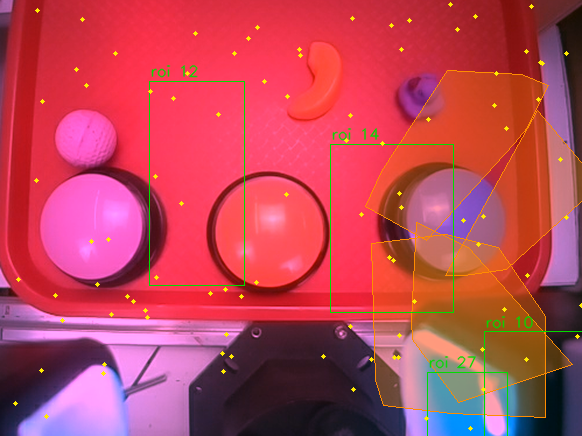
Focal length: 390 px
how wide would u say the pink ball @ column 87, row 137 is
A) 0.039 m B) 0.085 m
A
